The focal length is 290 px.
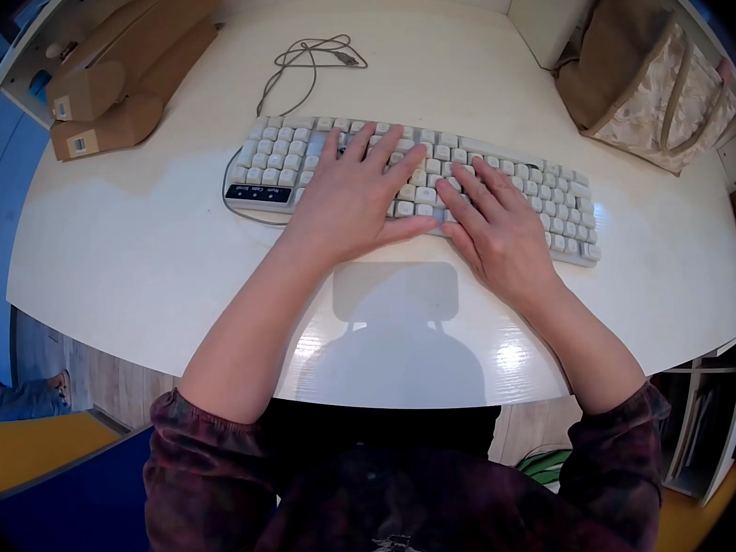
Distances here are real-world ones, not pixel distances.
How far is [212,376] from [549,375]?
0.33 metres

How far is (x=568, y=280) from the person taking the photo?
282mm

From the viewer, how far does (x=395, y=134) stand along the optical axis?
269mm

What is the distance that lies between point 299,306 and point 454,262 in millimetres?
155

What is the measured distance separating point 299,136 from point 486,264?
232 mm

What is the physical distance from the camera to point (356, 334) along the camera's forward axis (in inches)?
10.40

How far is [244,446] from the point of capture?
203 millimetres

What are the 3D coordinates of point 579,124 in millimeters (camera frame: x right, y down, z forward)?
(325, -226, 302)

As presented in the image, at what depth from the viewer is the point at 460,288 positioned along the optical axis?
0.892 feet

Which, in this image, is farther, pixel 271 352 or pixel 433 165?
pixel 433 165

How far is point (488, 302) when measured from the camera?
26.8cm

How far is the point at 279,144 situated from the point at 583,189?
36.3 cm

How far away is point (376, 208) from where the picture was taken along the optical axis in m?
0.24

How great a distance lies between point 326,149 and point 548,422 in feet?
4.12

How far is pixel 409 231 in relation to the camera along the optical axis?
25.1cm

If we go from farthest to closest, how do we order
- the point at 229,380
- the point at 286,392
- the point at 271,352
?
the point at 286,392 → the point at 271,352 → the point at 229,380

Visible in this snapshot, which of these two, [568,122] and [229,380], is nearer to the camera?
[229,380]

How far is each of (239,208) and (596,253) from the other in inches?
15.62

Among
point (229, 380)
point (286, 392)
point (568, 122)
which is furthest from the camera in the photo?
point (568, 122)

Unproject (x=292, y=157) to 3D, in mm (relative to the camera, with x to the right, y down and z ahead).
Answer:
(-77, -123, 274)

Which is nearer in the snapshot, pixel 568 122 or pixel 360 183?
pixel 360 183

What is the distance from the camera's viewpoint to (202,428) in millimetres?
181

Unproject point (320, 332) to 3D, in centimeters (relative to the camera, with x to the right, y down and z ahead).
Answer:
(-4.4, 5.3, 26.5)
